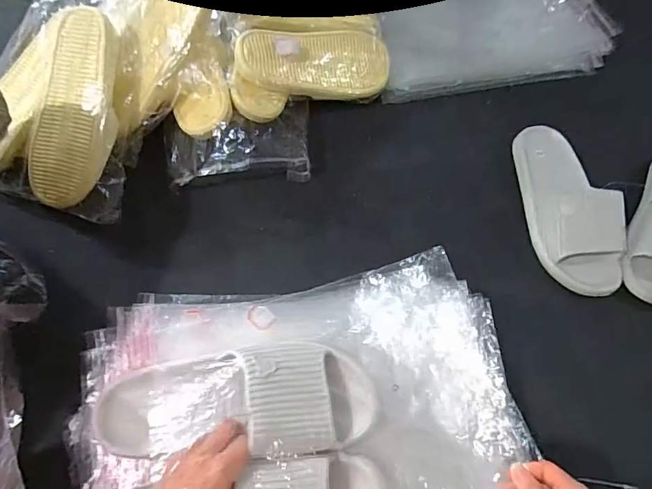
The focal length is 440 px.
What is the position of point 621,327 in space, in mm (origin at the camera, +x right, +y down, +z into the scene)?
(395, 111, 590)

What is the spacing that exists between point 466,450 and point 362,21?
2.040 feet

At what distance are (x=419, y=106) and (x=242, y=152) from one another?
0.33 meters

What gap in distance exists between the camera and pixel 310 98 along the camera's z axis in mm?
660

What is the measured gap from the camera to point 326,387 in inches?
17.54

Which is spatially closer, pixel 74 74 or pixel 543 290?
pixel 74 74

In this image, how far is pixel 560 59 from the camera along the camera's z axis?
76.3 centimetres

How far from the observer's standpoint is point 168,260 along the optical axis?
1.840 ft

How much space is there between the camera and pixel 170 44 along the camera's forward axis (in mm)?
564

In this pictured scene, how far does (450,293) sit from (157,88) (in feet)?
1.47

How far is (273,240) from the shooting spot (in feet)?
1.93

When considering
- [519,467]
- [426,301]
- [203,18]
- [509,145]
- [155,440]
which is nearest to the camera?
[155,440]

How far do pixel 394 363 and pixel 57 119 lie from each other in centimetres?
51.6

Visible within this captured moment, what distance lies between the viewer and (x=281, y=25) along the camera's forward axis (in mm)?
625

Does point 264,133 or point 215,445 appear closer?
point 215,445

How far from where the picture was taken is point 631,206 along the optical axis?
0.67m

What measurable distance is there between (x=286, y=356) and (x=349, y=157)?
0.34 metres

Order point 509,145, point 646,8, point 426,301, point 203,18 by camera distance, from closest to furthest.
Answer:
point 426,301
point 203,18
point 509,145
point 646,8

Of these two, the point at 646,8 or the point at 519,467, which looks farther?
the point at 646,8

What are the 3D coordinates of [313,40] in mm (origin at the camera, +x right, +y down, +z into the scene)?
(-18, -297, 636)

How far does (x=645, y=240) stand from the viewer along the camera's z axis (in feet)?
1.95

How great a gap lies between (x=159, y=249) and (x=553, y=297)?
53.0 centimetres

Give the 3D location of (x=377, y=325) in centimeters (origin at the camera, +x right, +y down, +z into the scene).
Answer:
(5.9, 9.4, 50.8)
